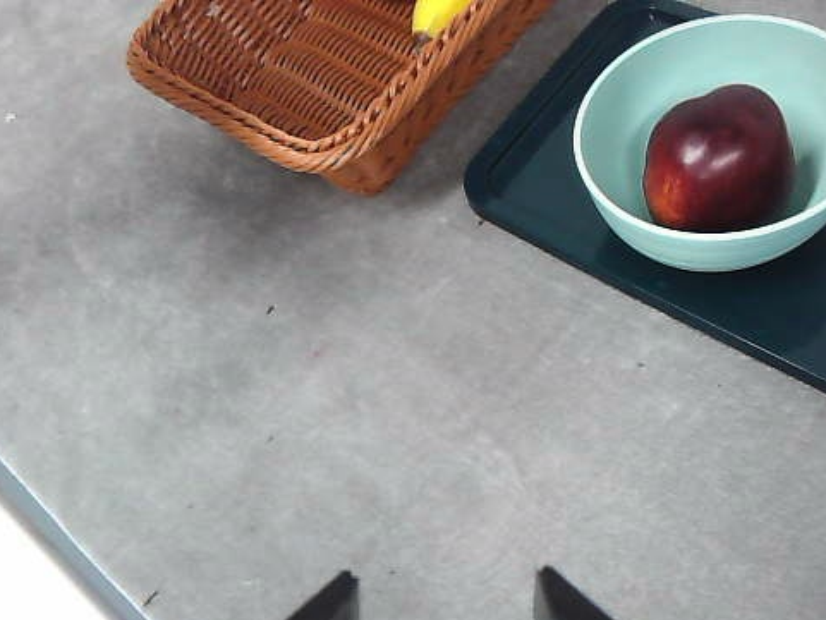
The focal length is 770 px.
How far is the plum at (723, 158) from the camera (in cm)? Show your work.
Actual size ≈ 5.7 cm
Opposite edges: (646, 158), (790, 158)
Apparent size = 790 - 646 = 144 px
Depth = focal length * actual size / apparent size = 770 * 5.7 / 144 = 30.5 cm
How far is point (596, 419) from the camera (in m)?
0.341
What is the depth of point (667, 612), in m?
0.300
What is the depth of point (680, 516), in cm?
31.4
